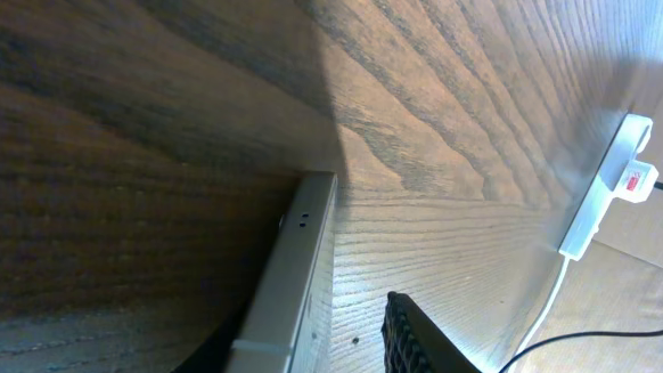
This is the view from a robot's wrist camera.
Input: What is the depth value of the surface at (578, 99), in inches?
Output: 11 inches.
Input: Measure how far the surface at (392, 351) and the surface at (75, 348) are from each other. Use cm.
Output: About 7 centimetres.
